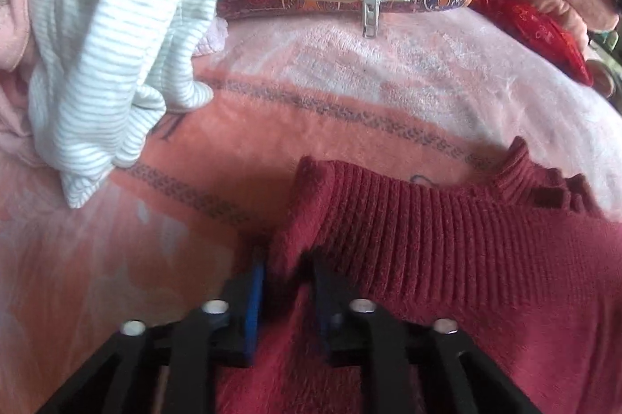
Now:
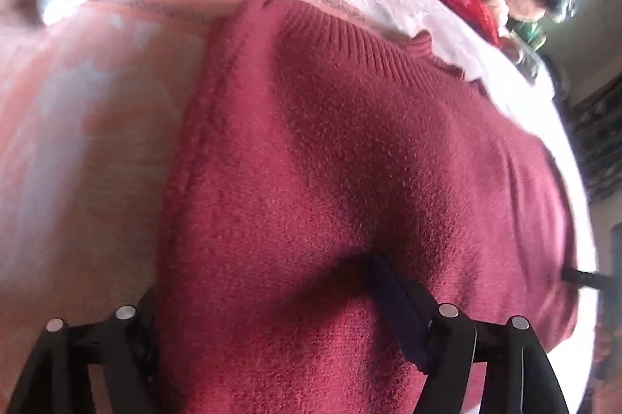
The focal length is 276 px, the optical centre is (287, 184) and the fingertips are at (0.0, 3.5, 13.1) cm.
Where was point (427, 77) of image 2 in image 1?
[517, 253]
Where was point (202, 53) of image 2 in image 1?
[232, 277]
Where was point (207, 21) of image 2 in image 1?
[236, 218]
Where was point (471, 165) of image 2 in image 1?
[543, 371]
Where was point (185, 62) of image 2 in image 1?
[212, 291]
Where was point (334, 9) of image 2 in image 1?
[403, 141]
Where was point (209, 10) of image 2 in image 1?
[239, 195]
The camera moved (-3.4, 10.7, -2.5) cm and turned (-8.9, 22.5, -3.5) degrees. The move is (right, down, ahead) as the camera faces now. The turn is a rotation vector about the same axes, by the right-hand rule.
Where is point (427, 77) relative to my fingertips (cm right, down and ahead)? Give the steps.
Same point in image 1: (517, 253)
Lens distortion: too large to triangulate
Depth by eye ≈ 17.4 cm
Right of the camera ≈ 10.4 cm
Down from the camera ≈ -7.9 cm
Offset = (right, down, depth) - fingertips = (10.4, -7.9, 17.4) - (0.0, 3.5, 13.1) = (10.4, -11.4, 4.3) cm
Would closing now pinch that exact spot? no
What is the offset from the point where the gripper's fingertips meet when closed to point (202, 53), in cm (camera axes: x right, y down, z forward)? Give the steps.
Same point in image 1: (232, 277)
Lens distortion: too large to triangulate
Depth by eye ≈ 15.3 cm
Right of the camera ≈ -5.3 cm
Down from the camera ≈ -8.2 cm
Offset = (right, down, depth) - fingertips = (-5.3, -8.2, 15.3) - (0.0, 3.5, 13.1) = (-5.3, -11.7, 2.2) cm
Would closing now pinch that exact spot? no
